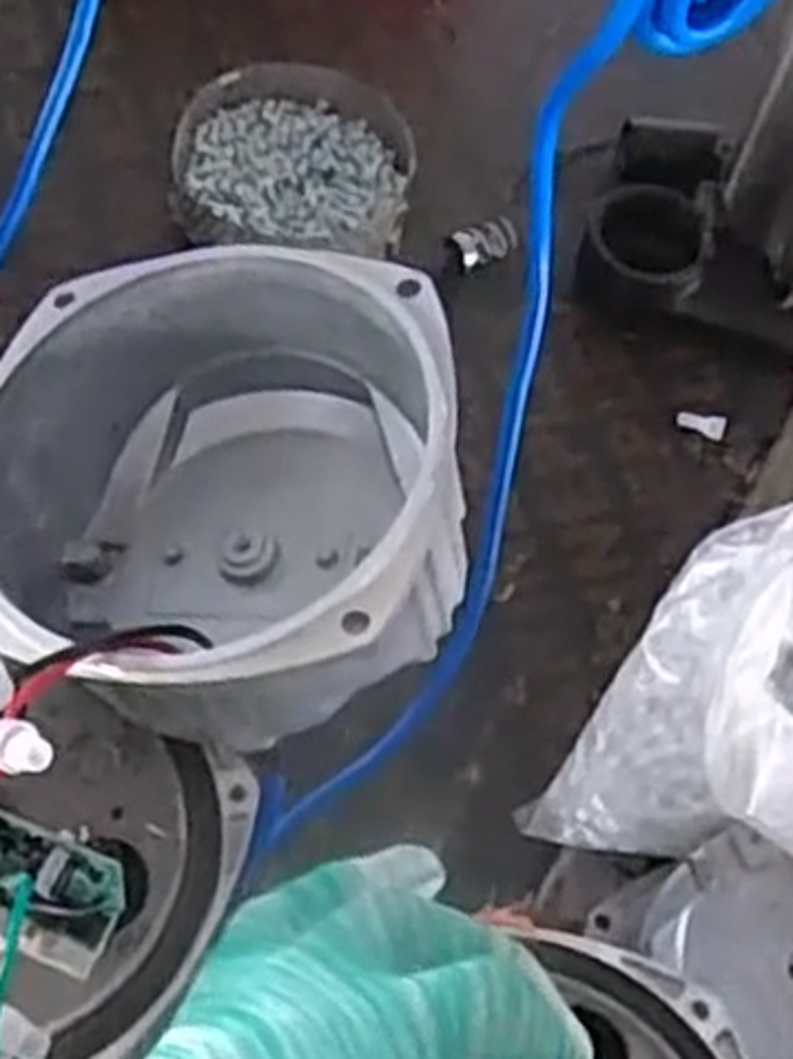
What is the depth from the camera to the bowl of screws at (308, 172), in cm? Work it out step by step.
Edge pixels: (170, 159), (417, 159)
Physical size parallel to the image plane ≈ 14.6 cm
Size in pixels = 417 − 170 = 247 px
Focal length ≈ 1440 px
Depth = focal length × physical size ÷ size in pixels = 1440 × 14.6 ÷ 247 = 85.1 cm
